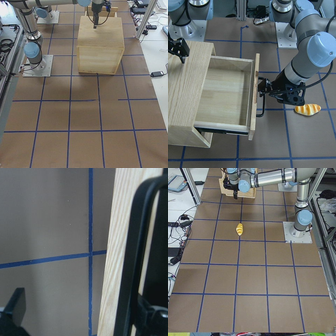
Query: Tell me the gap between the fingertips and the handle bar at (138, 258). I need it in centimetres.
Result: 7.3
